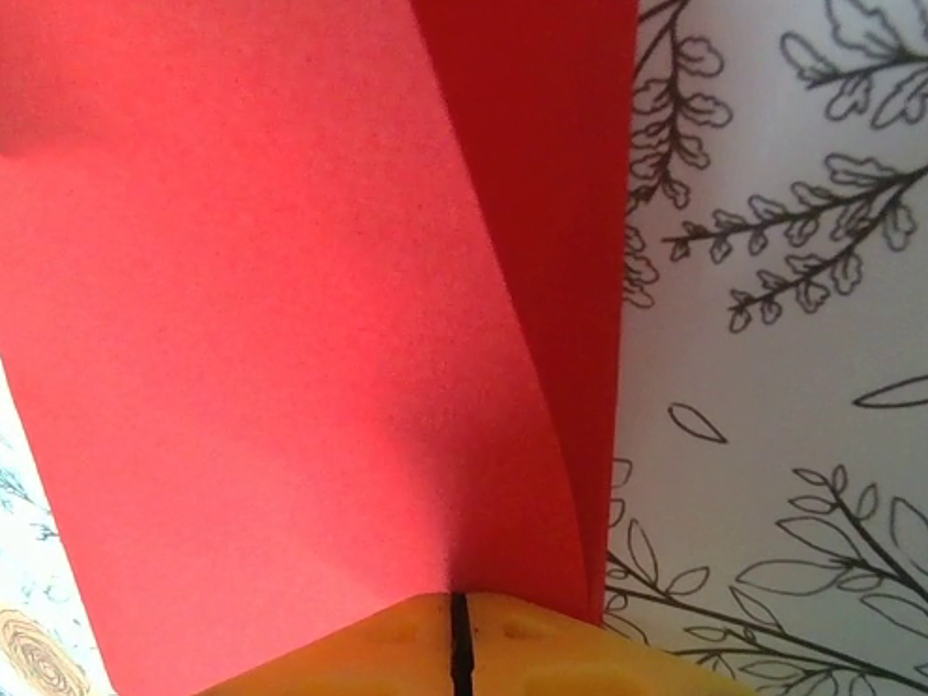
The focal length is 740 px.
need to line the fingers up with the red sheet @ column 267, row 188, which way, left or right?
left
need to line the fingers up with the paper @ column 829, row 533, which way, left or right?
right
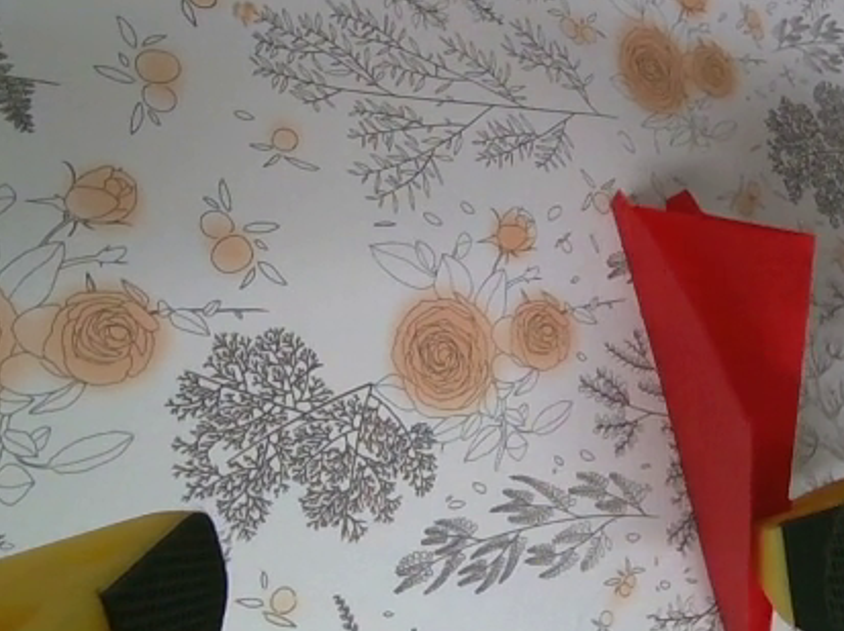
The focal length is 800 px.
need to line the fingers up with the red paper @ column 722, row 284, which way, left or right?
right
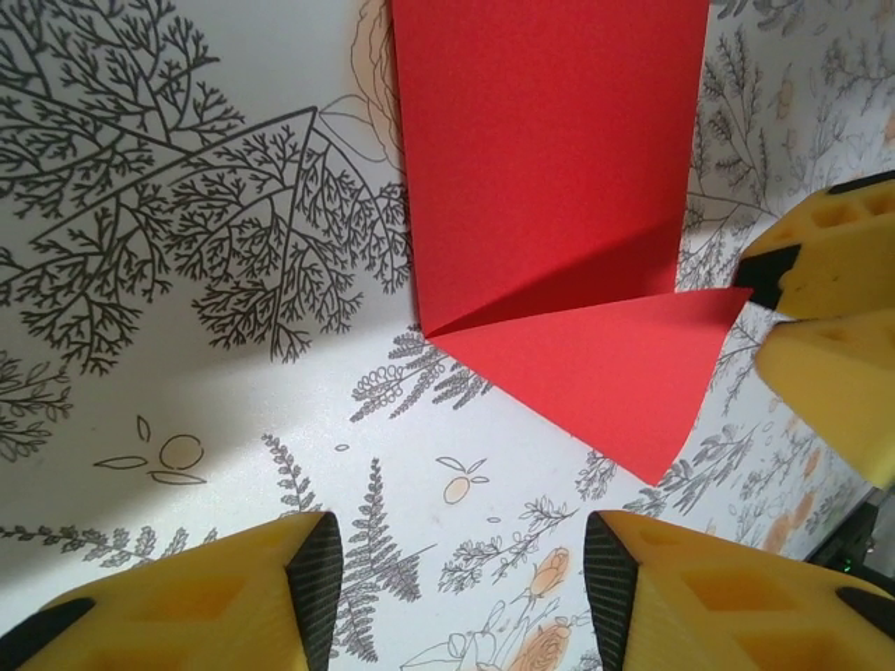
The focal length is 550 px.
need to line the fingers up with the red paper @ column 548, row 112, which way, left or right?
right
